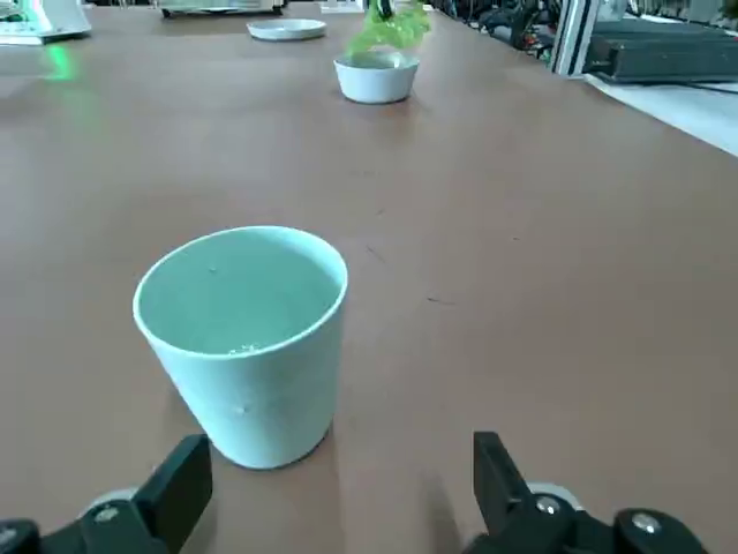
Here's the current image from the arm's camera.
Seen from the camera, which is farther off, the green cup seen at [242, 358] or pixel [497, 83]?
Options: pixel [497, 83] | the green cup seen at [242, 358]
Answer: pixel [497, 83]
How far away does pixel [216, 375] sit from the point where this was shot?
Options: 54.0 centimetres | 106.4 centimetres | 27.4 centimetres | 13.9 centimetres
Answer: 13.9 centimetres
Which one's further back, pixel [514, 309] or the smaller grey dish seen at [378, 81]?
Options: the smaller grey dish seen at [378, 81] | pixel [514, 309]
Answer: the smaller grey dish seen at [378, 81]
